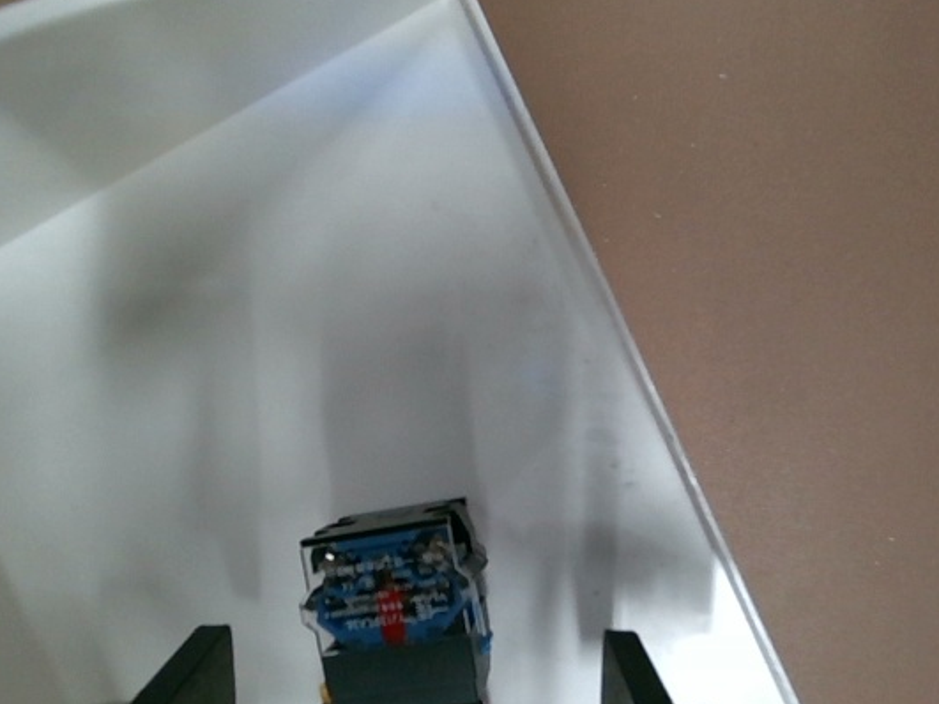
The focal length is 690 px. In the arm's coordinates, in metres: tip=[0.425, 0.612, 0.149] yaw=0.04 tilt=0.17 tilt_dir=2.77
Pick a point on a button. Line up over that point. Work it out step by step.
Button: pixel (404, 639)
Where the gripper would land: (424, 651)
Error right in the picture: about 0.002 m
Error up in the picture: about 0.013 m
Picture right, in the arm's axes = (cos(yaw), sin(yaw)) = (cos(0.04), sin(0.04)) = (0.999, 0.040)
Picture up, in the arm's axes = (-sin(yaw), cos(yaw)) = (-0.040, 0.999)
Move = error right * picture right + error up * picture up = 0.002 * (0.999, 0.040) + 0.013 * (-0.040, 0.999) = (0.001, 0.013) m
New position = tip + move = (0.425, 0.612) + (0.001, 0.013) = (0.426, 0.625) m
Distance to move = sqrt(0.001^2 + 0.013^2) = 0.013 m
Lined up already (within 0.02 m)? 0.013 < 0.02, so yes
